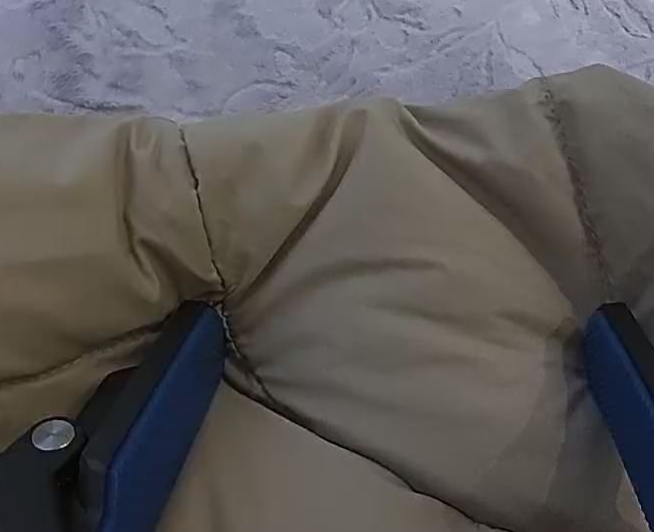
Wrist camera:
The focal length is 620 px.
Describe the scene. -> A shiny tan, quilted piece of padded fabric fills most of the view, with dark stitched seams and creases. Two black gripper fingers with blue pads reach in from the lower left and right. Behind the fabric is a pale grey, textured surface.
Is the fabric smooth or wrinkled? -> Wrinkled and puffy
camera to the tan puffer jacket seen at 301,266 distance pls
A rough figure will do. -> 0.13 meters, roughly.
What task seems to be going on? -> Handling a padded fabric item, perhaps grasping or folding it
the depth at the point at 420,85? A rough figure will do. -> Approximately 0.18 meters.
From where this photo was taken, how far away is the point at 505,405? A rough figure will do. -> It's roughly 0.12 meters from the lens.
